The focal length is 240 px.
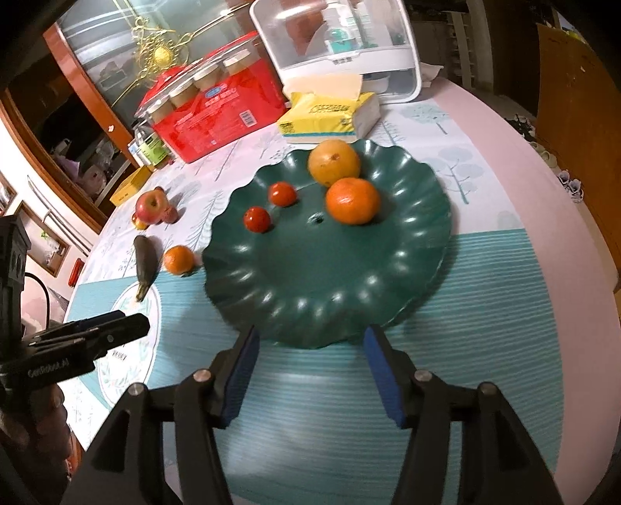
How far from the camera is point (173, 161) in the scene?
1.949ft

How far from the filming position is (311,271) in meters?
0.20

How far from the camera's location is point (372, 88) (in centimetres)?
33.4

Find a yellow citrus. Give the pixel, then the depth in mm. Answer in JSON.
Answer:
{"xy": [333, 162], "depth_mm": 217}

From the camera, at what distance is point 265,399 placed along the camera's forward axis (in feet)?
0.53

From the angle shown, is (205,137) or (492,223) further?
(205,137)

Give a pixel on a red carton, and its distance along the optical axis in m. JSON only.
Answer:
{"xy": [217, 113], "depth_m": 0.395}

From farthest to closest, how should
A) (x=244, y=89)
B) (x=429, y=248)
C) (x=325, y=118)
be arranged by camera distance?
(x=244, y=89), (x=325, y=118), (x=429, y=248)

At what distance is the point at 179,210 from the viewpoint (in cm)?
37.7

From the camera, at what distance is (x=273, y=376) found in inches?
6.72

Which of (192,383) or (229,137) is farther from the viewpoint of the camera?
(229,137)

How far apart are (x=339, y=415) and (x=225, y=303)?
12.9cm

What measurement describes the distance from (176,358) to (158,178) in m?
0.60

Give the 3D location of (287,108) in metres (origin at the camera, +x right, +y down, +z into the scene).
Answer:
(-0.055, -0.362, 0.451)

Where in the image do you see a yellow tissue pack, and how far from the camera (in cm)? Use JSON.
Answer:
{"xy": [330, 116], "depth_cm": 27.2}

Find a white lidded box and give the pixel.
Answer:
(337,42)

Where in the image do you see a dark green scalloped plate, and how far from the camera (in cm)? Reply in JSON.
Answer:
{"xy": [310, 295], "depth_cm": 19.0}

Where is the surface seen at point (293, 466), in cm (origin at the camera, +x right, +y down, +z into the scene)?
(-1.3, 14.4, 12.7)

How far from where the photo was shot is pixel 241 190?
0.28m

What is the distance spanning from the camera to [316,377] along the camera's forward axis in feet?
0.53

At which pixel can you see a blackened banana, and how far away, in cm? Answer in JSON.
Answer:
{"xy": [144, 264], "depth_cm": 28.8}

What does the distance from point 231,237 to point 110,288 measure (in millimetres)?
341

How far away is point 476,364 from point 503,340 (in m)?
0.03
